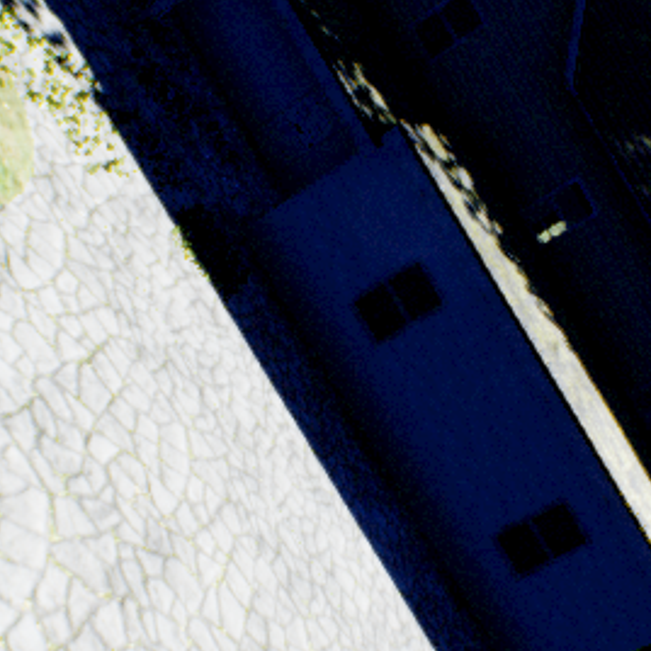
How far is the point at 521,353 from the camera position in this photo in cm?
1336

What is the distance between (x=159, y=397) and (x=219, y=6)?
45.2 feet

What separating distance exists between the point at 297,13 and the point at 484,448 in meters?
8.28

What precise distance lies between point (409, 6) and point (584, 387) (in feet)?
32.2

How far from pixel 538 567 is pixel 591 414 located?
9.79 feet

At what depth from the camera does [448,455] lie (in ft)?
45.6

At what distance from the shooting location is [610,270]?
57.8ft

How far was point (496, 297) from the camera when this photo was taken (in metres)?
13.4

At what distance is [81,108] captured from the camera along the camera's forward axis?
11102mm

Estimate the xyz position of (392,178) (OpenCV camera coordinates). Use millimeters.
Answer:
(1225, -2539, 13751)

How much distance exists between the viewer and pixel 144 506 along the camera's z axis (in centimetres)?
724

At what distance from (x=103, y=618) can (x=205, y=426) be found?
330cm

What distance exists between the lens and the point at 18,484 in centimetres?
606

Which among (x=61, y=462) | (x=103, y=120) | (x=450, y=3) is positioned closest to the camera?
(x=61, y=462)

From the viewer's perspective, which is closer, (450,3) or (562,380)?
(562,380)

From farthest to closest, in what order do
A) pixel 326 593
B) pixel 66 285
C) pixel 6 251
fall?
1. pixel 326 593
2. pixel 66 285
3. pixel 6 251

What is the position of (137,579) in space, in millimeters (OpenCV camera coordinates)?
(-1556, 2150, 6581)

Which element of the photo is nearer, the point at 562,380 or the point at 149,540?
the point at 149,540

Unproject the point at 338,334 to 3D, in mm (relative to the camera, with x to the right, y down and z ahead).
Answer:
(296, 193, 14225)

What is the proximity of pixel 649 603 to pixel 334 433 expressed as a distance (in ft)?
21.3

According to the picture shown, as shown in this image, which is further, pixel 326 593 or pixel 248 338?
pixel 248 338

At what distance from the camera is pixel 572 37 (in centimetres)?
1708

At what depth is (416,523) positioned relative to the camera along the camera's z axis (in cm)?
1391
